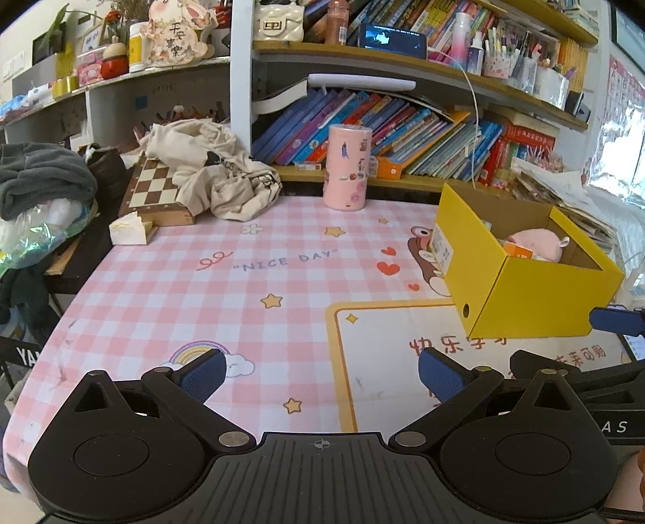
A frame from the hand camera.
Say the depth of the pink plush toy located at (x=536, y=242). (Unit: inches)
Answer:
15.8 in
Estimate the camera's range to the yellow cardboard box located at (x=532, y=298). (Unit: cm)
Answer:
28.6 cm
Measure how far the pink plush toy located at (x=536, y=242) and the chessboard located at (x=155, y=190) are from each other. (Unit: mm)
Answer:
671 mm
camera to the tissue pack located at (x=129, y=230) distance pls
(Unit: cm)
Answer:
42.9 cm
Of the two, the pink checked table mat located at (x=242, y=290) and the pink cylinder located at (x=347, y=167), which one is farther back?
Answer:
the pink cylinder
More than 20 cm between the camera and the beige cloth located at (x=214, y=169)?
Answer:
yes
